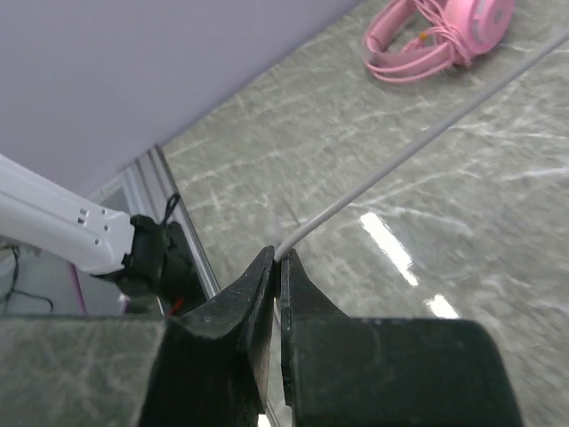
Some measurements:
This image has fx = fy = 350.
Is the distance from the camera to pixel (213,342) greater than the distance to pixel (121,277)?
nope
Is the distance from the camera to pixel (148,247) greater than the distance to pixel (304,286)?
yep
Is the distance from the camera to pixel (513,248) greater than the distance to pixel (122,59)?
nope
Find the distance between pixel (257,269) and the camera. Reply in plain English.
Pixel (257,269) lies at roughly 11 cm from the camera.
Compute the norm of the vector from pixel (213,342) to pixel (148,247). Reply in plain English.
The estimated distance from pixel (148,247) to pixel (213,342) is 41 cm.
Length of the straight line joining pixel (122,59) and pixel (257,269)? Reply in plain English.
The segment joining pixel (122,59) and pixel (257,269) has a length of 57 cm.
